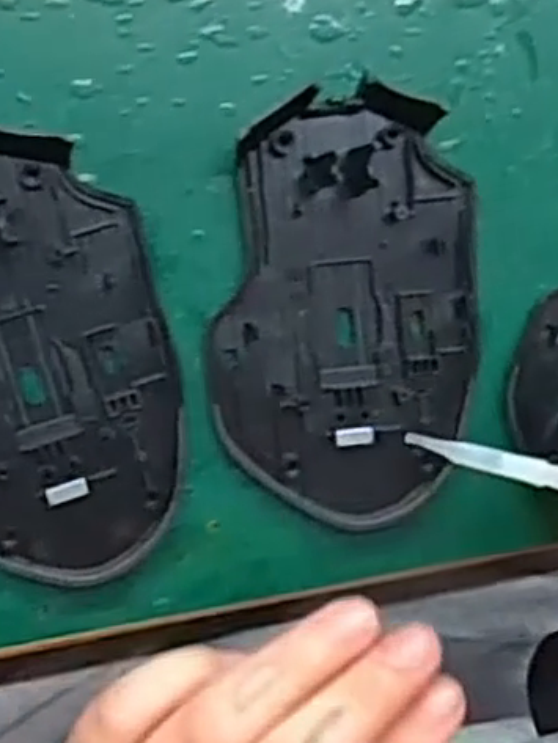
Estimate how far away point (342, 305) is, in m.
0.258
